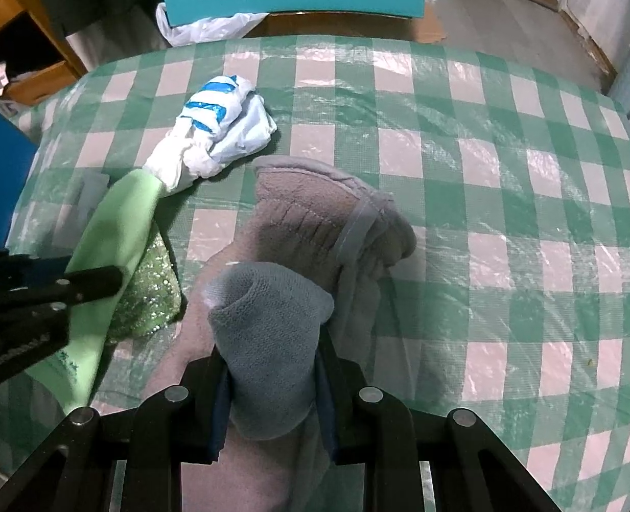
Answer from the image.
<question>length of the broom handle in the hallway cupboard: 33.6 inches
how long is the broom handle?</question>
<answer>33.6 inches</answer>
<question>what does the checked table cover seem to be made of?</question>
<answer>shiny plastic</answer>
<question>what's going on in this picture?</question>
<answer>a black gripper is holding a bunched-up grey cloth item over a table with a green and white checked cover, with other soft items lying nearby.</answer>
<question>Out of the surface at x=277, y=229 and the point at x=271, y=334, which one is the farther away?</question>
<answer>the surface at x=277, y=229</answer>
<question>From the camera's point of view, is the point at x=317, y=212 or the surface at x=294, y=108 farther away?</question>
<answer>the surface at x=294, y=108</answer>
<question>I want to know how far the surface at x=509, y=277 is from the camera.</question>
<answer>17.5 cm</answer>
